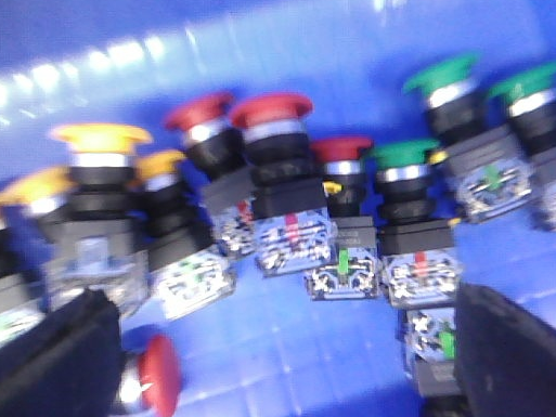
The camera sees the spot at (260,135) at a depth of 0.23 m.
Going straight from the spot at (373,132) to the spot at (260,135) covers 0.08 m.
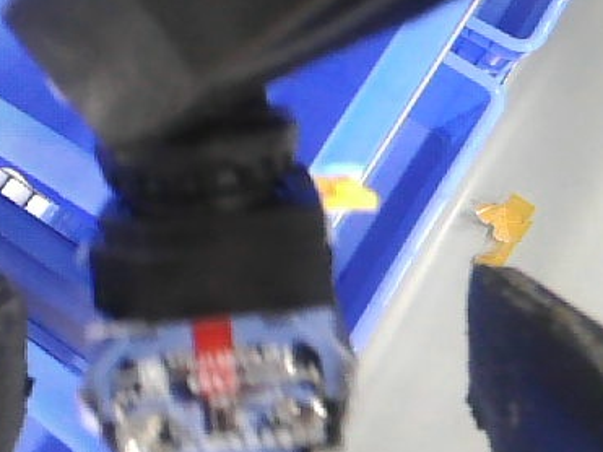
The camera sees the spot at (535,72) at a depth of 1.30 m.
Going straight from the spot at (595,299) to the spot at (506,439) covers 1.16 m.
